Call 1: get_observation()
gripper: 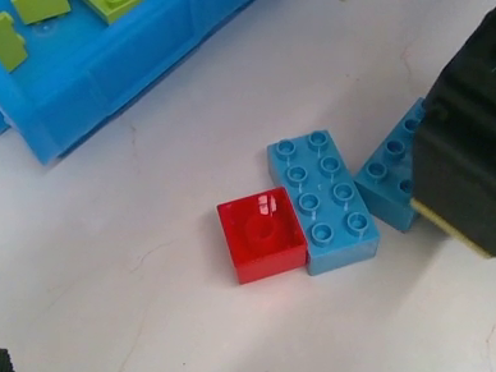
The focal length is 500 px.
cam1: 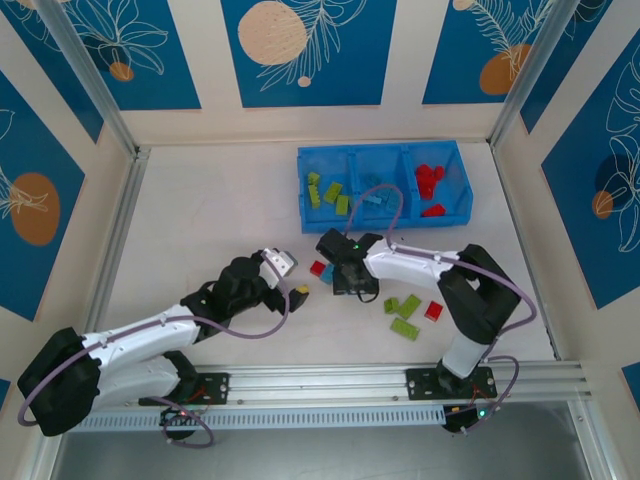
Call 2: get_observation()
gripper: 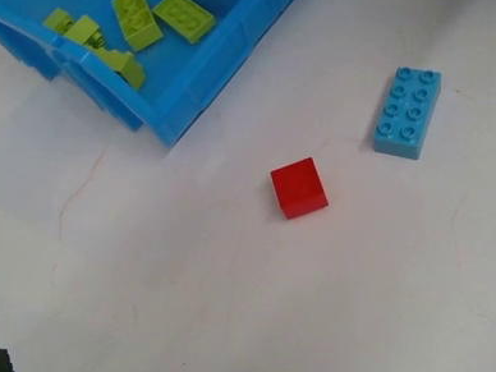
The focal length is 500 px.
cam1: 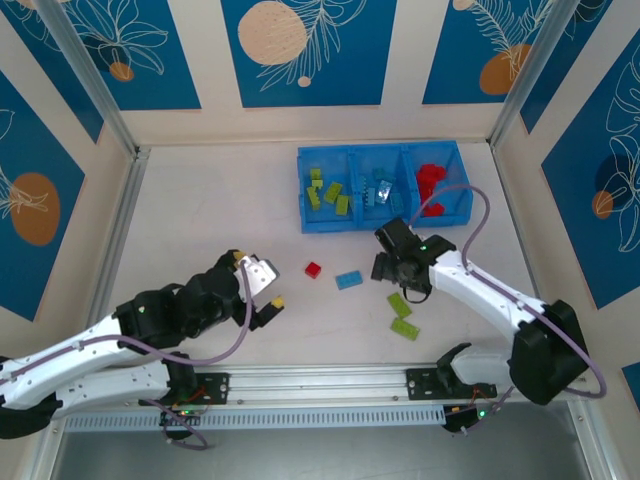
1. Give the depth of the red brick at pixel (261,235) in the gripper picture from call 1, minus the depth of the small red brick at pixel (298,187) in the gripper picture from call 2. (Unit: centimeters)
-13.2 cm
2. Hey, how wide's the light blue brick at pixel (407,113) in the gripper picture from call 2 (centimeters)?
3.4 cm
